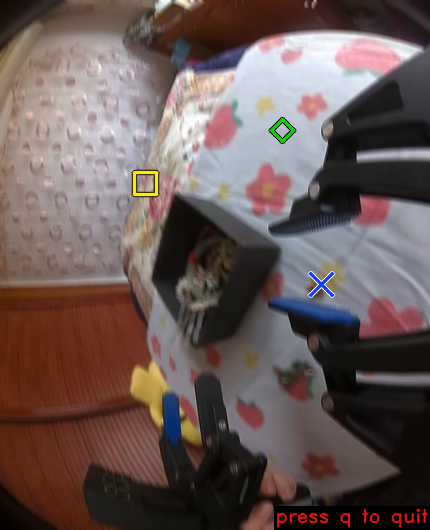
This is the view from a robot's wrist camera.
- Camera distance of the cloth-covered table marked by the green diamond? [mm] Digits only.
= 178
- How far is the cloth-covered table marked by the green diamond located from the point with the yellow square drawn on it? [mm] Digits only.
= 1178
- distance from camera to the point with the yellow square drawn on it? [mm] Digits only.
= 1174
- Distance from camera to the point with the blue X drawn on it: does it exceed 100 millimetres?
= yes
